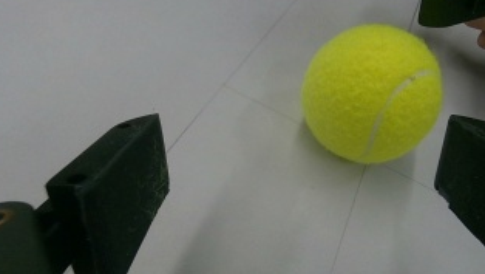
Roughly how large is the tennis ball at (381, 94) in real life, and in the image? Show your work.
Actual size ≈ 6.2 cm
Opposite edges: (301, 94), (440, 94)
Size in the image = 440 - 301 = 139 px
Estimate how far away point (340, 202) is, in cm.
16.8
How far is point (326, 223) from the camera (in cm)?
16.0
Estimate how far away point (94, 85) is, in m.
0.171
